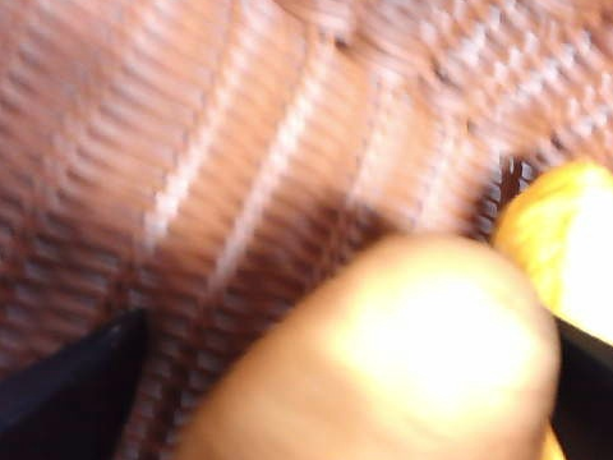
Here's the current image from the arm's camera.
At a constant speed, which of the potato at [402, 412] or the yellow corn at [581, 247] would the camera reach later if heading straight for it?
the yellow corn
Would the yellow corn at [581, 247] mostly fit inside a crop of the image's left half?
no
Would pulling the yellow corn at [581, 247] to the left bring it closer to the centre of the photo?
yes
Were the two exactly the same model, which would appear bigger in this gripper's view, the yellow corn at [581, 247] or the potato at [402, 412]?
the potato
